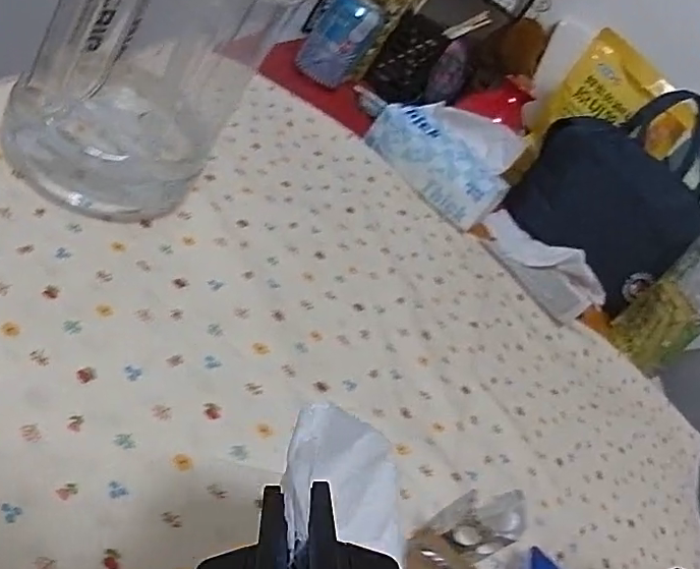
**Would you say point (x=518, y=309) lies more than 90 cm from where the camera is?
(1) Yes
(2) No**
(2)

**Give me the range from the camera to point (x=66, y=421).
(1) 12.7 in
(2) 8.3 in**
(2)

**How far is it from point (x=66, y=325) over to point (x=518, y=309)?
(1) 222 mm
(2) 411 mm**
(2)

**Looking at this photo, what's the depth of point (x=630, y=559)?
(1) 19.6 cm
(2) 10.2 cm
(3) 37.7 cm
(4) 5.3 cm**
(3)

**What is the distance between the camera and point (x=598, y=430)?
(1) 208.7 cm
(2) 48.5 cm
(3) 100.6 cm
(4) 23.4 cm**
(2)

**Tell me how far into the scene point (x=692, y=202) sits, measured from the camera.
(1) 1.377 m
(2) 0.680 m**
(2)

